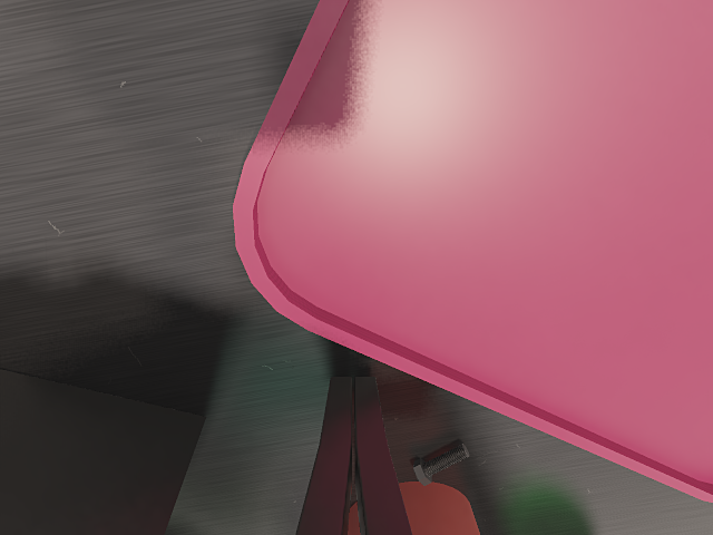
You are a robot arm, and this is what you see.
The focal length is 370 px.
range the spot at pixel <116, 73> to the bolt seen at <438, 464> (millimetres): 185
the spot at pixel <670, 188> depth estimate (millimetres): 116
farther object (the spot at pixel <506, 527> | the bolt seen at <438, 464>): spot at pixel <506, 527>
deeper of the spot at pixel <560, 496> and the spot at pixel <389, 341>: spot at pixel <560, 496>
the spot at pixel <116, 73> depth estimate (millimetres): 94
